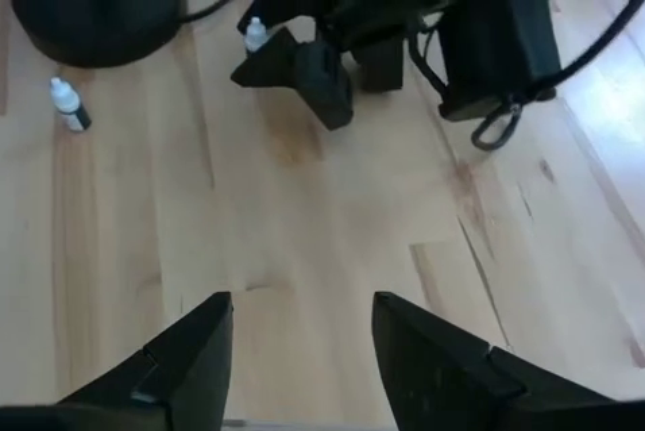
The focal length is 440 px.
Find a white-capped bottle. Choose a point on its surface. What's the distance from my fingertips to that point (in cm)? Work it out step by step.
Where the fingertips would meet: pixel (313, 315), depth: about 10.9 cm
White-capped bottle: pixel (64, 95), depth: about 32.3 cm
Forward = object depth - fingertip depth = 32.3 - 10.9 = 21.4 cm
Right of the fingertips: about -16.3 cm
Down from the fingertips: about -12.6 cm
Distance = sqrt(forward^2 + right^2 + down^2) = sqrt(21.4^2 + (-16.3)^2 + (-12.6)^2) = 29.7 cm
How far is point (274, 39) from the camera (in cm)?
29.6
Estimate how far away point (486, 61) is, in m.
0.247
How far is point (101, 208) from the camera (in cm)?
32.6
